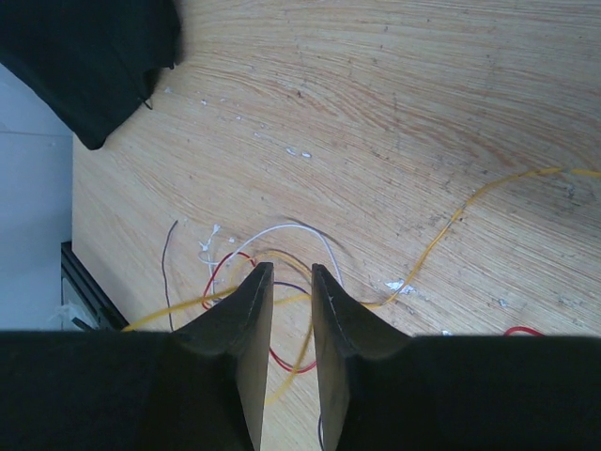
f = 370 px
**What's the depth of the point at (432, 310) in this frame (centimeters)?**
20.1

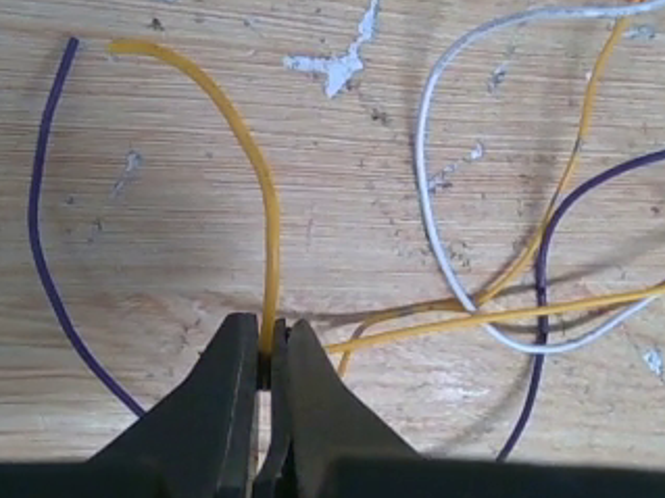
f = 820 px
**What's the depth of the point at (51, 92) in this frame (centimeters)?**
15.3

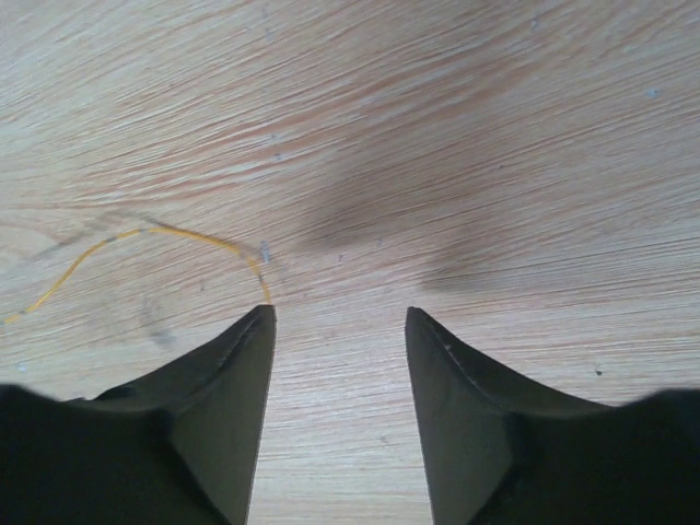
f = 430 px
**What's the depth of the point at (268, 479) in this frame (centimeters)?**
21.3

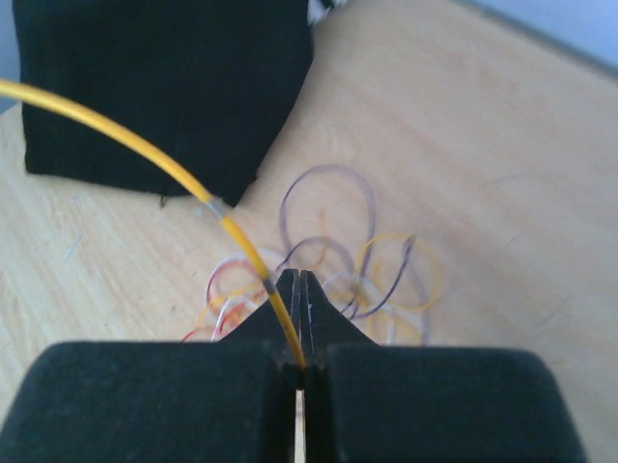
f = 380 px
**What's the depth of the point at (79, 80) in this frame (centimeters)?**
34.6

